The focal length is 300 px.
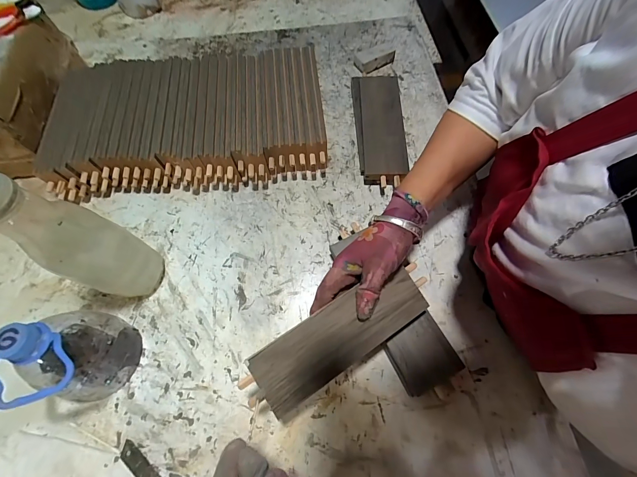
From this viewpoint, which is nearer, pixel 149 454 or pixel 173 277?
pixel 149 454

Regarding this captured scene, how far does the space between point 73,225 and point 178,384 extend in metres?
0.22

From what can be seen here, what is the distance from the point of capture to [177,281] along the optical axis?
16.43 inches

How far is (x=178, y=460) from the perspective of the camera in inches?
13.16

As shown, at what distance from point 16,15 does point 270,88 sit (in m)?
0.39

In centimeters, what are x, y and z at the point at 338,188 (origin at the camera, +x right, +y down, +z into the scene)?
(3.1, -8.0, 47.0)

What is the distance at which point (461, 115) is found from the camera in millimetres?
333

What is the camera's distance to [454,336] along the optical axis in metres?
0.38

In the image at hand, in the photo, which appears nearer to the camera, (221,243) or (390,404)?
(390,404)

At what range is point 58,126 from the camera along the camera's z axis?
1.415ft

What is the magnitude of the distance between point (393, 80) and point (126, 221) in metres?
0.49

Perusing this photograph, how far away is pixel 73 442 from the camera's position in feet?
1.11

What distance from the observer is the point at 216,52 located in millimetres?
624

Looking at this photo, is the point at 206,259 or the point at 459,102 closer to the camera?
the point at 459,102

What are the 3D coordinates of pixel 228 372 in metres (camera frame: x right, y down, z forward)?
(-0.111, 0.166, 0.369)

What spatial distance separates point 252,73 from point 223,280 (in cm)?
34.4

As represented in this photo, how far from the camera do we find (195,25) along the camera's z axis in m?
0.69

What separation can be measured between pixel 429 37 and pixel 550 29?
1.343ft

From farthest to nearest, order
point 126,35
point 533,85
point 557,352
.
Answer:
1. point 126,35
2. point 533,85
3. point 557,352

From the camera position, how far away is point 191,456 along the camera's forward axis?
0.34m

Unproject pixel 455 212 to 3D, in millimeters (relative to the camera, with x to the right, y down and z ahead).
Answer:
(206, -38, 447)

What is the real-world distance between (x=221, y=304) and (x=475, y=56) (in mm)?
1985

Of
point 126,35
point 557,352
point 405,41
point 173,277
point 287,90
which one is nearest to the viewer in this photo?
point 557,352
